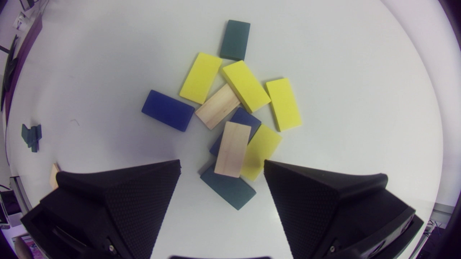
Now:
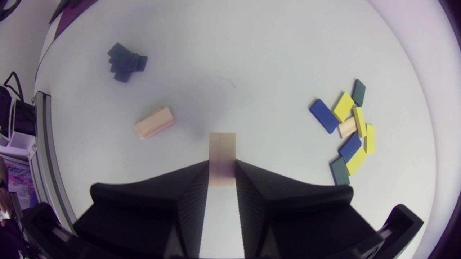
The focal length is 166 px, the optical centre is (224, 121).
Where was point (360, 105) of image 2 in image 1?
[240, 57]
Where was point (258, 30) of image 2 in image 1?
[92, 46]
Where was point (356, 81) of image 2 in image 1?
[228, 24]
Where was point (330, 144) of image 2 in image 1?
[192, 145]
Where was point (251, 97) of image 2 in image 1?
[90, 128]
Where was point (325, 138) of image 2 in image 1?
[181, 139]
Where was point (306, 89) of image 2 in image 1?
[137, 85]
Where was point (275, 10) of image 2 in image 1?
[112, 9]
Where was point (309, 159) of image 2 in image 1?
hidden
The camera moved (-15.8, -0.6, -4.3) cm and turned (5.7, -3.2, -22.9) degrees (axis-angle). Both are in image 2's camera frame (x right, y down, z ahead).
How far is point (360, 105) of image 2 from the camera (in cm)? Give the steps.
Match in image 1: (240, 57)
Lens distortion: too large to triangulate
Depth ≈ 17.6 cm
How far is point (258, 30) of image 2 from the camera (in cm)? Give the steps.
Match in image 1: (92, 46)
Lens distortion: too large to triangulate
Depth ≈ 20.2 cm
